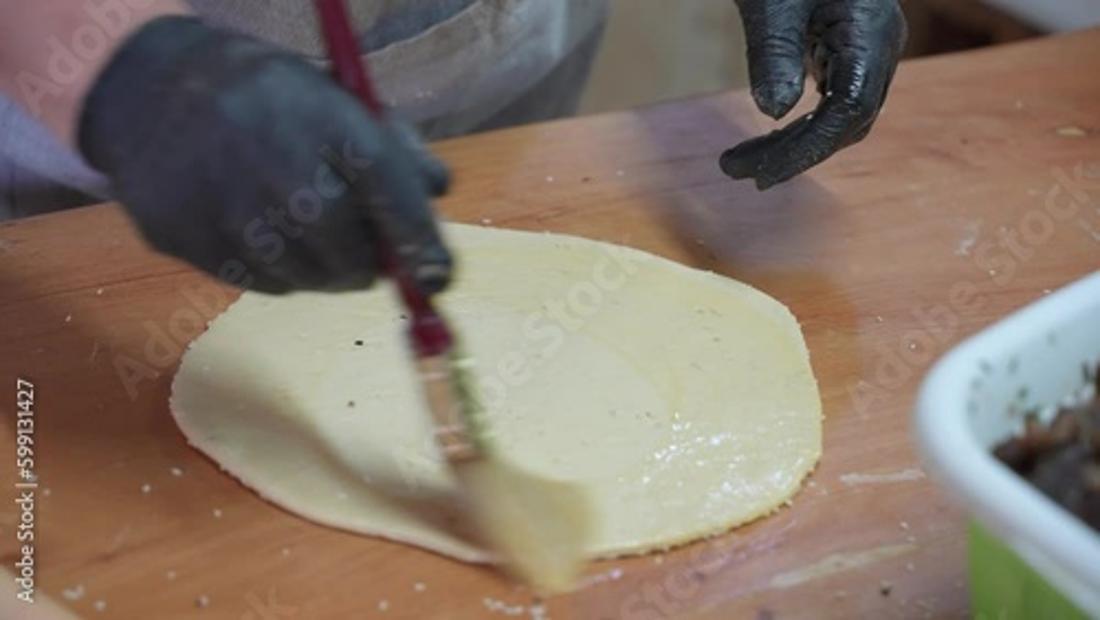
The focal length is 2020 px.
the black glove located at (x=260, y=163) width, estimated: 8.4 cm
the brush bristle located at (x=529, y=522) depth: 79.4 cm
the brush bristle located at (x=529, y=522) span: 6.1 cm
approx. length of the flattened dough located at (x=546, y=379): 28.1 cm
